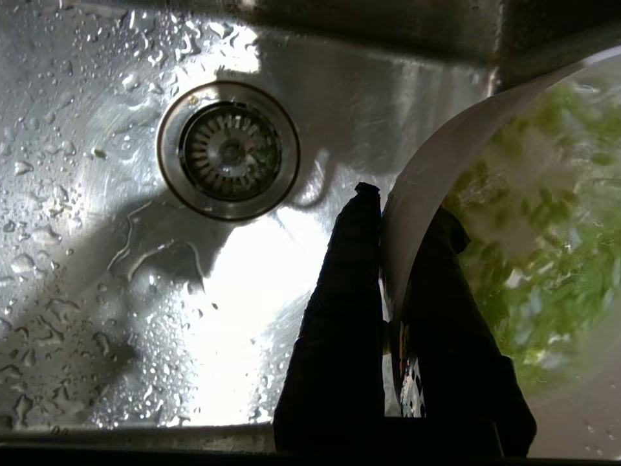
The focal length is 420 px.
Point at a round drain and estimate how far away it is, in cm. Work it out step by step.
Pixel: (228, 144)
Endpoints: (158, 151), (297, 151)
Span in pixels = 297 - 158 = 139 px
Physical span ≈ 11.6 cm
Depth = focal length * physical span / span in pixels = 420 * 11.6 / 139 = 35.1 cm
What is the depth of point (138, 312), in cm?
37.8
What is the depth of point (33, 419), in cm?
38.3
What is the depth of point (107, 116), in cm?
32.9
